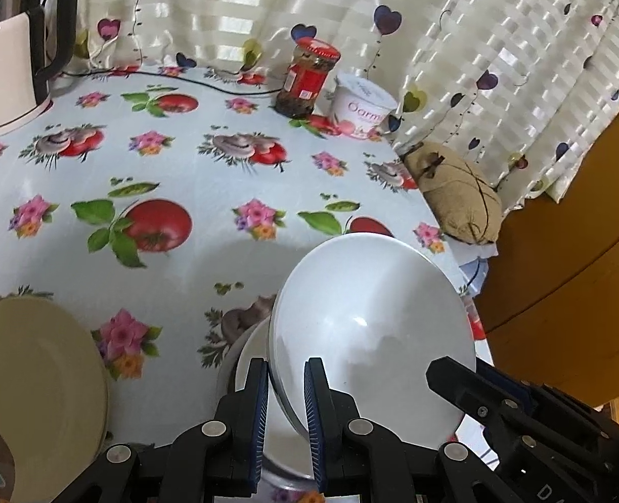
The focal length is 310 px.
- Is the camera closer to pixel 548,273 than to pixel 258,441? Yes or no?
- No
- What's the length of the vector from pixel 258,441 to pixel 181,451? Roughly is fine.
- 2 centimetres
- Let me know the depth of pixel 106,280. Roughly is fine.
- 22 centimetres
